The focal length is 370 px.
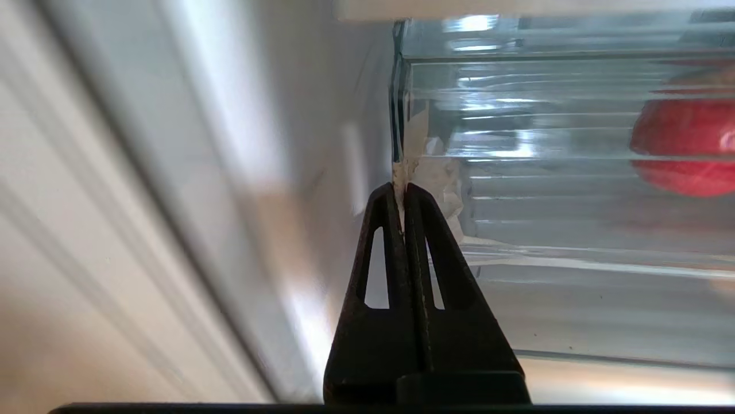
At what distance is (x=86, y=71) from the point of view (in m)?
0.141

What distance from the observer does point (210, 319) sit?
0.770ft

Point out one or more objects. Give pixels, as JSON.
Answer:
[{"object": "tomato", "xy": [687, 144]}]

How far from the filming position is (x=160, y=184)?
0.174 m

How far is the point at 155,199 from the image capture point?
6.98 inches

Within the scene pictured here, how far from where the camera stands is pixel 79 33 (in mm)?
132

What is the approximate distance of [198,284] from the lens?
0.214m
